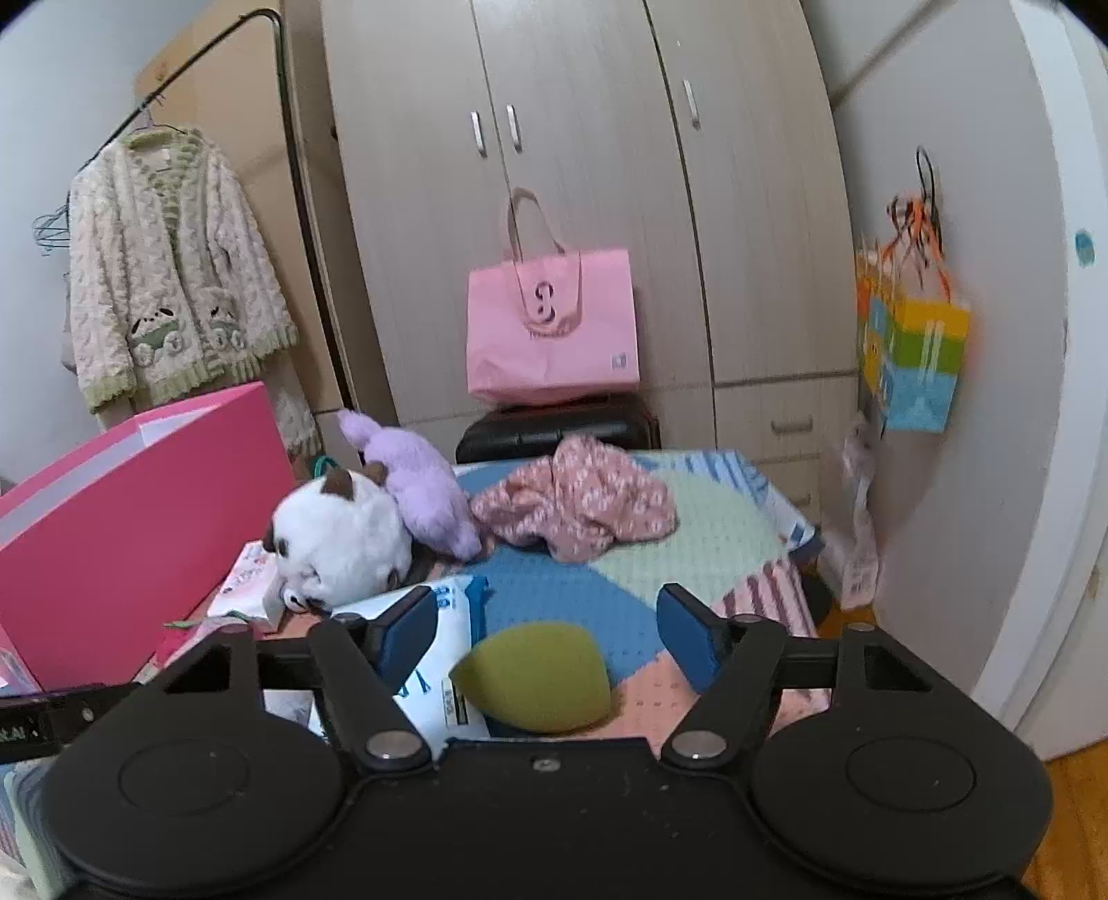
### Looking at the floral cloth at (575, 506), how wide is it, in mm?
82 mm.

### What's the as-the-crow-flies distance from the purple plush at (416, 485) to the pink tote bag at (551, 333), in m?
0.689 m.

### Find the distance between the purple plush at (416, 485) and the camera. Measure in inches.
10.9 in.

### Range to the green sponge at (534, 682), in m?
0.162 m.

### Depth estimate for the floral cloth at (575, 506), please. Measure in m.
0.271 m.

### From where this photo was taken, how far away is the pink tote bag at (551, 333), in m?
0.906 m.

